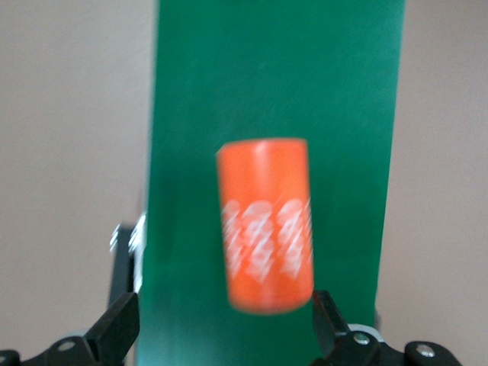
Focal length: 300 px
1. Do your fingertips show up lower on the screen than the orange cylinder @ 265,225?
yes
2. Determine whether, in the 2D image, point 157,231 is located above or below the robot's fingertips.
above
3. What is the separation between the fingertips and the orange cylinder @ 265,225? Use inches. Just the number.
2.1
